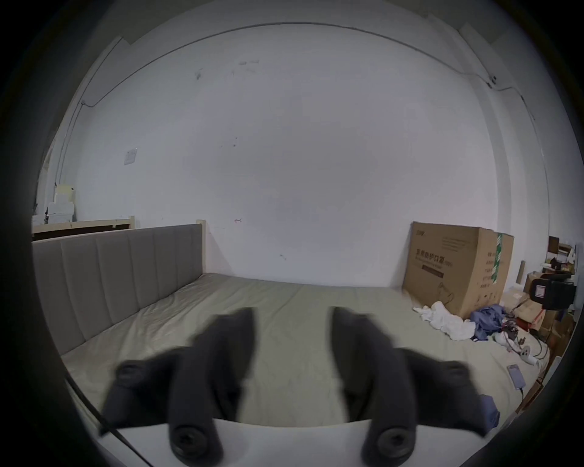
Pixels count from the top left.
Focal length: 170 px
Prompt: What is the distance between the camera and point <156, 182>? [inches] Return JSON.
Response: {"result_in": 46}

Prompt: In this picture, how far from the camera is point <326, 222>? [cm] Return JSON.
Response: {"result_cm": 112}

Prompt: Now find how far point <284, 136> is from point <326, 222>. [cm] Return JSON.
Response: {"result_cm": 66}

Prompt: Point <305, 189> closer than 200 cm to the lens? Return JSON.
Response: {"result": true}

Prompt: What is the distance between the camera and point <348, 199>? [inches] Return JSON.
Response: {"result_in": 43}

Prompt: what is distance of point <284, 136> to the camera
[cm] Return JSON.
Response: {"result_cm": 108}

